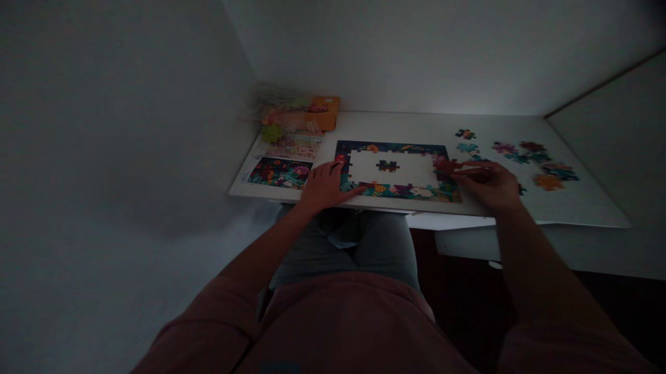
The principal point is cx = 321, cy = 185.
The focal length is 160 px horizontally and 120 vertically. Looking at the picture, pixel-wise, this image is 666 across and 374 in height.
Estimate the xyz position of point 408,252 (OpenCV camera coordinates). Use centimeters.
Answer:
(24.6, 25.3, 45.7)

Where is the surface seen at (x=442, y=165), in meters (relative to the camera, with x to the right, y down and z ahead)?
(0.291, -0.063, 0.391)

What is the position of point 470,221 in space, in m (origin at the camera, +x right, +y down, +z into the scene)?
(0.480, 0.160, 0.522)

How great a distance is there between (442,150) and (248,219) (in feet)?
2.16

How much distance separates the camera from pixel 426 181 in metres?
0.40

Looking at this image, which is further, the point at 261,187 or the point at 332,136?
the point at 332,136

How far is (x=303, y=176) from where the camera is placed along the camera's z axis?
0.42m

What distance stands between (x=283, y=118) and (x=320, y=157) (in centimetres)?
19.4

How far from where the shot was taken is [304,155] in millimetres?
461

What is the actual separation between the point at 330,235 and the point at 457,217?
515mm

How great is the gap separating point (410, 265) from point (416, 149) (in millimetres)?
420

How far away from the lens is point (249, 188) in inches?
16.47

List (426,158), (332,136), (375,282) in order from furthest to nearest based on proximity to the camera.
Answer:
(332,136)
(426,158)
(375,282)

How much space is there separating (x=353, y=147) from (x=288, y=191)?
0.25 meters

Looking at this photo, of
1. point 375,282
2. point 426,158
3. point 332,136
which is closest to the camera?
point 375,282

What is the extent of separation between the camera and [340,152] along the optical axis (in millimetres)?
465

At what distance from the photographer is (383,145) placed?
18.58 inches

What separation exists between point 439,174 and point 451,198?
0.08 meters

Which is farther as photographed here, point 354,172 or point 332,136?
point 332,136

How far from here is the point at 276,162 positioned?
1.495 feet

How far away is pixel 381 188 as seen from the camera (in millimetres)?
399

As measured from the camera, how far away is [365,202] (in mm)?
383
